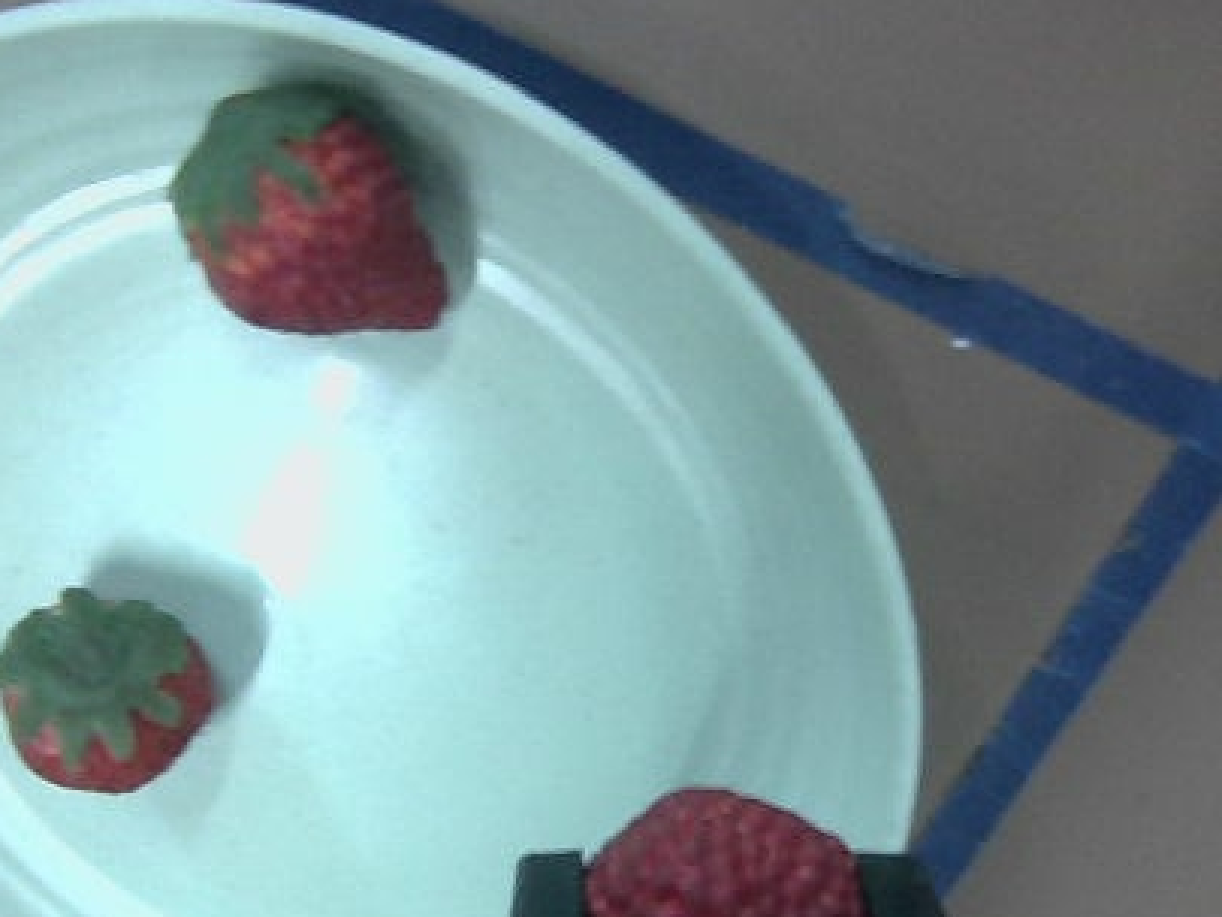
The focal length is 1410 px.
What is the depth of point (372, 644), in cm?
23.0
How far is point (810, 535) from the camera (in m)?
0.20
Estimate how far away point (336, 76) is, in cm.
18.2
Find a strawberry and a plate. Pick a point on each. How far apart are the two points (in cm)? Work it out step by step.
Strawberry: pixel (291, 200), depth: about 17.9 cm
Plate: pixel (526, 568), depth: about 22.0 cm
Gap in the image plane: about 5.3 cm
Depth gap = 22.0 - 17.9 = 4.1 cm
Straight-line distance = sqrt(gap in the image plane^2 + depth gap^2) = sqrt(5.3^2 + 4.1^2) = 6.7 cm
